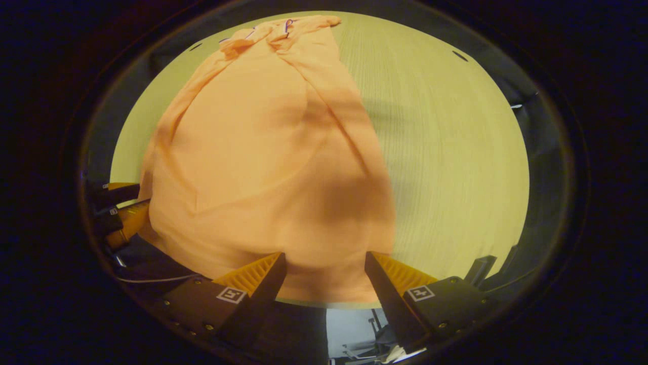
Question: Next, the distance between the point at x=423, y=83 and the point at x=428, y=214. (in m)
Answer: 0.180 meters

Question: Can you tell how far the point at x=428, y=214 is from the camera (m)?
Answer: 0.125 meters

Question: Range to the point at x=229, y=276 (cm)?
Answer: 8.4 centimeters

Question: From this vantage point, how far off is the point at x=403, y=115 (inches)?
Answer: 5.2 inches

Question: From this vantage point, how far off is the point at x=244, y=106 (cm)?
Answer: 12.7 centimeters

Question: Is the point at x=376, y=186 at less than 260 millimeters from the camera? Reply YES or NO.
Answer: YES

